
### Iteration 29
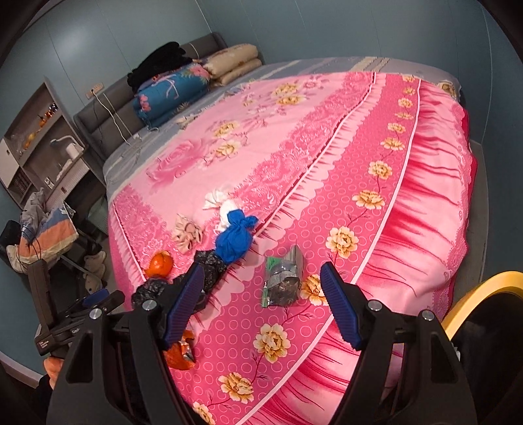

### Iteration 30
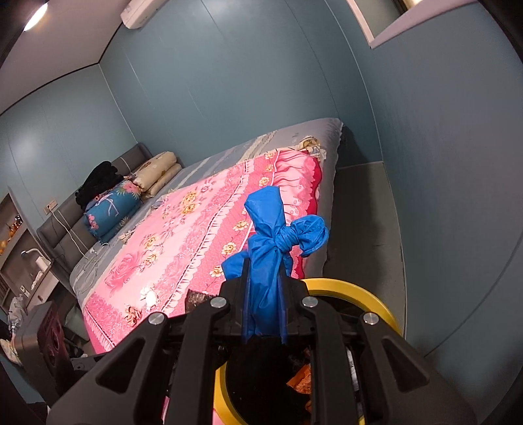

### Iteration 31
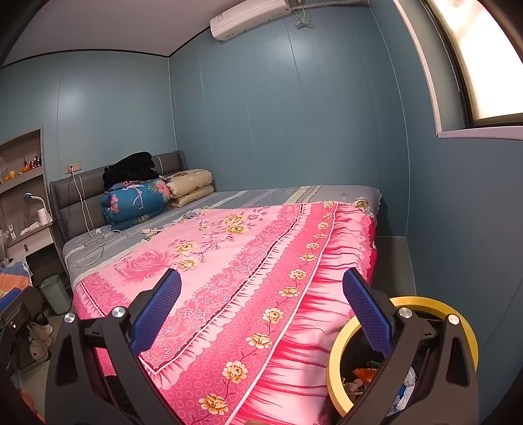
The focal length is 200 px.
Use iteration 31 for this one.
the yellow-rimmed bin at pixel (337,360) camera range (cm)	22.3
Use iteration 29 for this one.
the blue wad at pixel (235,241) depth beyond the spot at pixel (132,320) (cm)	24.0
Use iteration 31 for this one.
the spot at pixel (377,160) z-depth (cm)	141.5
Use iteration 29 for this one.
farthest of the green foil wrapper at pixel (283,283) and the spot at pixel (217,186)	spot at pixel (217,186)
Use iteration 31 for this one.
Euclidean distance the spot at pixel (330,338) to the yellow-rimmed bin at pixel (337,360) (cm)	11.6
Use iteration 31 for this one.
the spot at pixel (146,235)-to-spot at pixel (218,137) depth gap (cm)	108.5
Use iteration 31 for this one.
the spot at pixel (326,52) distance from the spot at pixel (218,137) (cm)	149.9
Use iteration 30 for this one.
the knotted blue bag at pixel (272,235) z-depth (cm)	12.6
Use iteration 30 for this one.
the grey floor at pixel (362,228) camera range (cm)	100.9
